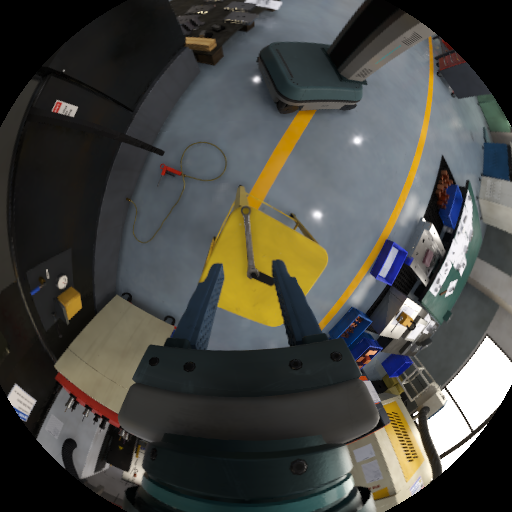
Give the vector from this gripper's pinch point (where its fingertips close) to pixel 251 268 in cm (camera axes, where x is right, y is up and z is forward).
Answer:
(-0.3, -1.6, 23.7)

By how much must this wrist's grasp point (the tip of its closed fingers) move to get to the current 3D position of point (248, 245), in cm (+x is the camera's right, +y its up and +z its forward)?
(-0.9, 3.6, 21.6)

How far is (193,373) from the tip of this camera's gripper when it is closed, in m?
0.125

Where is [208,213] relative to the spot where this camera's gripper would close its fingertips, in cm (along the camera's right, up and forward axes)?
(-27.6, 26.7, 81.7)

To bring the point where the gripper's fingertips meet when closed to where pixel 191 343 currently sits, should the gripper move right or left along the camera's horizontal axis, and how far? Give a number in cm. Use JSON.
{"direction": "left", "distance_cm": 2.3}

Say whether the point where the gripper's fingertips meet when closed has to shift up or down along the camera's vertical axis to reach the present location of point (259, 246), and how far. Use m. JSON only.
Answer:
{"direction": "up", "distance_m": 0.035}

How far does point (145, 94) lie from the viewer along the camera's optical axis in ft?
1.476

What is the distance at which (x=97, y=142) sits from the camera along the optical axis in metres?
0.390

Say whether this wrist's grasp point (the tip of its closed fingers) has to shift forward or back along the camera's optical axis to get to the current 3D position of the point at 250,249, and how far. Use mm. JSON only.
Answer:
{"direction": "forward", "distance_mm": 220}

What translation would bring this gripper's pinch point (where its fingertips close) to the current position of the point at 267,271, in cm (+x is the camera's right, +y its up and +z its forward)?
(3.6, -2.4, 24.7)

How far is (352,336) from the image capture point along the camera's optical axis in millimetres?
1336

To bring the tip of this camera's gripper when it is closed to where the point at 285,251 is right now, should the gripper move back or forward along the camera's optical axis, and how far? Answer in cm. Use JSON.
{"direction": "forward", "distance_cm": 23.2}

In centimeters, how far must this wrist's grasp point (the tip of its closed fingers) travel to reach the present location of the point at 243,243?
22.5

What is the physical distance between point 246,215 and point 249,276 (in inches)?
5.70

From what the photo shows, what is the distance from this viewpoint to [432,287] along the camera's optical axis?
3.598ft

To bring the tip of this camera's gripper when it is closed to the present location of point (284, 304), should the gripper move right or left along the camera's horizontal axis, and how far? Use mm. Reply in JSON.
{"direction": "right", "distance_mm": 26}

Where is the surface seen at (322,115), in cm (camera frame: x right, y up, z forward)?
(42.3, 89.4, 78.4)

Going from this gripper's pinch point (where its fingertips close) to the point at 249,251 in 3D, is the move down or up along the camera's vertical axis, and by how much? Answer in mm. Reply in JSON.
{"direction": "up", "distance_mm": 23}
